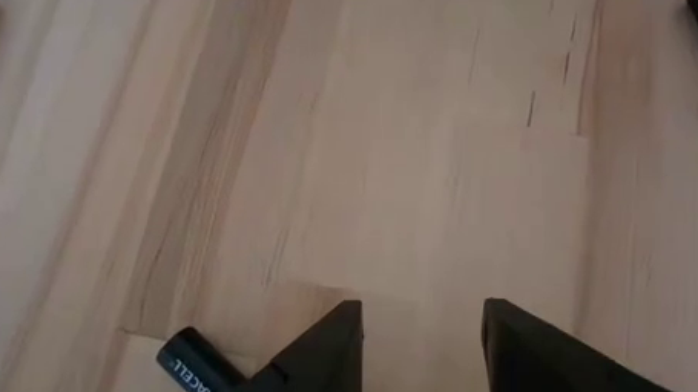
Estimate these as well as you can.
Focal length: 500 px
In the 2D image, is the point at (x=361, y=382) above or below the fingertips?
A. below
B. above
A
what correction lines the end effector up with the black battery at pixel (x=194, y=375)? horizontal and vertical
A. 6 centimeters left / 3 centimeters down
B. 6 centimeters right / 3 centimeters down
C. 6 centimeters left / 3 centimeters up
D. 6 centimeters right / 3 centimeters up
A
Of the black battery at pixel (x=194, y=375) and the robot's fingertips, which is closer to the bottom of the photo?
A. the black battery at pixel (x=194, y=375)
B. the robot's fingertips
A
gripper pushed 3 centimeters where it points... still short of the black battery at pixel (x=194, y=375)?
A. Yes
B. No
B
